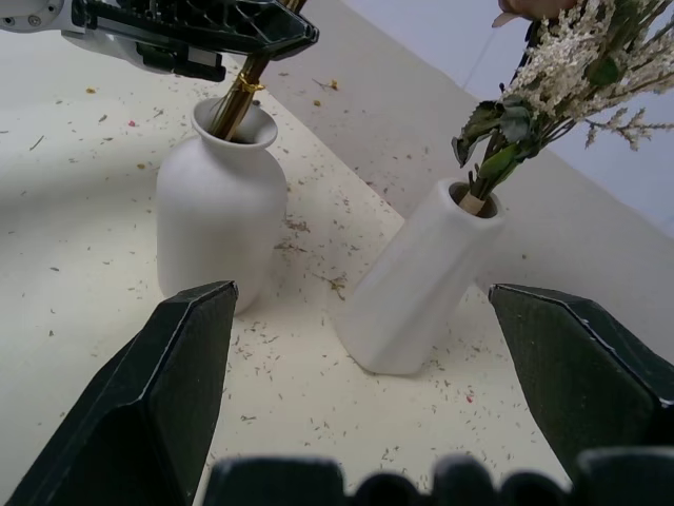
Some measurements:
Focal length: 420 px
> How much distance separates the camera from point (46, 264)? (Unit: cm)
It's roughly 28 centimetres from the lens.
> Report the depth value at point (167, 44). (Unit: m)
Around 0.20 metres.
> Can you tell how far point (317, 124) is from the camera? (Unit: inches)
The depth is 20 inches.
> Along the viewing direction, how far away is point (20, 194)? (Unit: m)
I'd estimate 0.30 metres.
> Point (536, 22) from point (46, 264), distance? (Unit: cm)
My estimate is 31 centimetres.
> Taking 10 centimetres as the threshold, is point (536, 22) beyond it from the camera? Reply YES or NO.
YES
